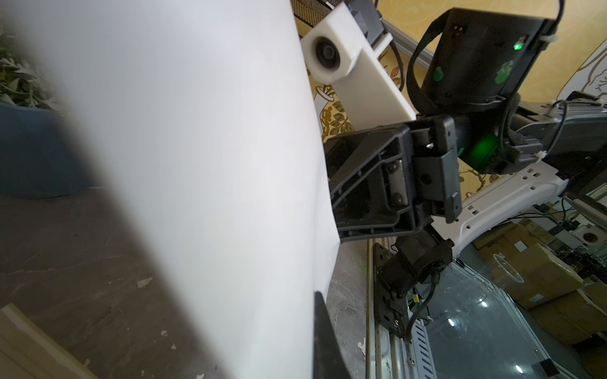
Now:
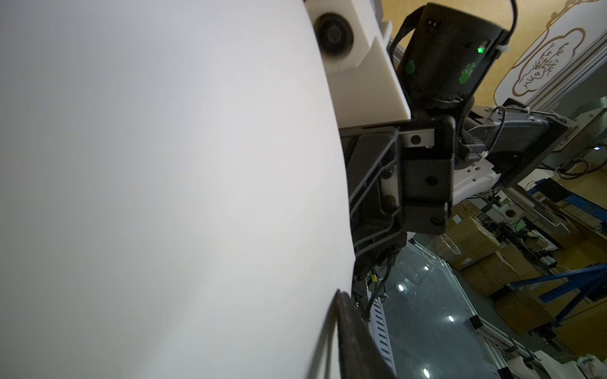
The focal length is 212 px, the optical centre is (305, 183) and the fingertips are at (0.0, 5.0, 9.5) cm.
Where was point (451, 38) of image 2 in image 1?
[480, 40]
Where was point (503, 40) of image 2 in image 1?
[548, 30]
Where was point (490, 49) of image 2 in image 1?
[531, 43]
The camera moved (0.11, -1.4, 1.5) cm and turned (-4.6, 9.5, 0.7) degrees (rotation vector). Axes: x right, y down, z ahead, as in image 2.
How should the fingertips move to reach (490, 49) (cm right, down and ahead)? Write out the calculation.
In image 1: (531, 43)
Lens distortion: small
Corrected for the turn = (531, 43) rotated by (4.6, -9.5, -0.7) degrees = (474, 38)
Shift in x = 474 - 490 = -16 px
Pixels from centre = 474 - 305 = 169 px
Depth = (focal length · move right - pixels from centre · move ahead) / shift = (212 · 0.11 - 169 · 1.5) / (-16) = (23.32 - 253.5) / (-16) = -230.18 / (-16) = 14.4 cm
Right of the camera ≈ 12.6 cm
Down from the camera ≈ -8.5 cm
Offset = (right, down, depth) - fingertips = (12.6, -8.5, 14.4) - (0.0, 5.0, 9.5) = (12.6, -13.5, 4.9) cm
If I closed now, would that point be between the fingertips? no
